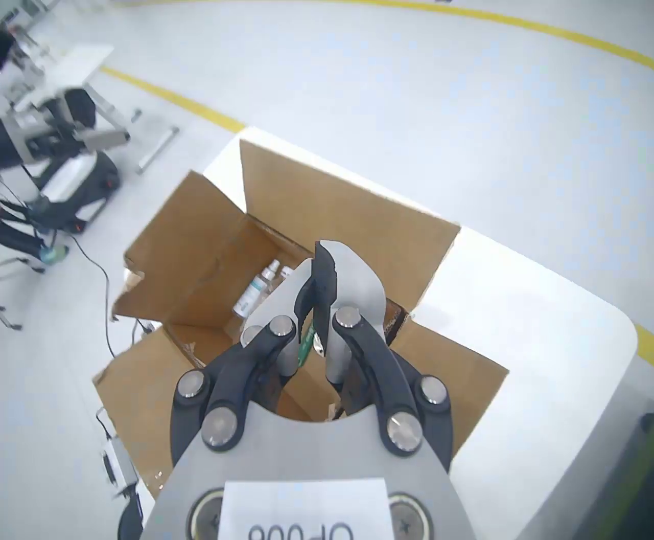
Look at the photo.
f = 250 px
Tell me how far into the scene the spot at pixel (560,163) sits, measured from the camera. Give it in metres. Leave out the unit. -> 1.030
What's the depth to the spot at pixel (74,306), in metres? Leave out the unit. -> 1.527
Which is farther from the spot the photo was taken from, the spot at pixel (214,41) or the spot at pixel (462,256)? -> spot at pixel (214,41)
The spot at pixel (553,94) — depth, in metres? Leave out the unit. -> 1.138
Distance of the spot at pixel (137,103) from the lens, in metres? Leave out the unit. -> 2.085
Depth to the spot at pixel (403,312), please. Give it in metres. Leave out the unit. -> 0.295
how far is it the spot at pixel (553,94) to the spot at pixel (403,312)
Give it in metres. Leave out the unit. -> 1.683
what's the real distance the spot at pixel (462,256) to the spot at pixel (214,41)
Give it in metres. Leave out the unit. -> 2.888
